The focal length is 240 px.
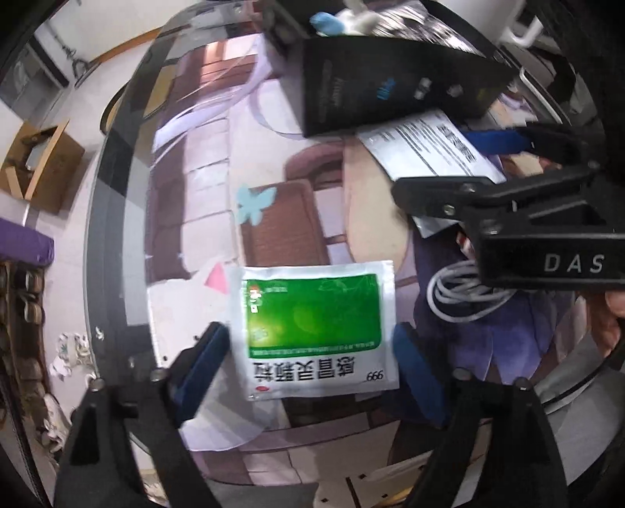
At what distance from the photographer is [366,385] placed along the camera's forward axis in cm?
11.6

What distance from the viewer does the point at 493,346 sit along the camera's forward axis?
124 mm

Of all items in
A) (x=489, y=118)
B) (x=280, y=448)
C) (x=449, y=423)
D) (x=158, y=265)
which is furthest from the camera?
(x=489, y=118)

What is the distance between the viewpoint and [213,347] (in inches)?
3.85

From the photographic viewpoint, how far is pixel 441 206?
0.086 metres

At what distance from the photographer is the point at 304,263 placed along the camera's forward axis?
13.2cm

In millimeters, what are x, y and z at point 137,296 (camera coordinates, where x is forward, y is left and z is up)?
(127, 115, -24)

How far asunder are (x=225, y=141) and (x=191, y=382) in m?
0.148

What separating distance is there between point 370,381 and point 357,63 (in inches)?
6.45

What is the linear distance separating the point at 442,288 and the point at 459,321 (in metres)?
0.023

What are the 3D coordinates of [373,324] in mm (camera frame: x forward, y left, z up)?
(121, -33, -34)

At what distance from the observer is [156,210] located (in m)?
0.135

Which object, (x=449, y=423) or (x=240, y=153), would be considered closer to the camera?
(x=449, y=423)

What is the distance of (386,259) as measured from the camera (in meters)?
0.133

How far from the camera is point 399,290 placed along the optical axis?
0.129 metres

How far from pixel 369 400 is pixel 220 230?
0.131 m

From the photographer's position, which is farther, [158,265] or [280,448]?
[158,265]
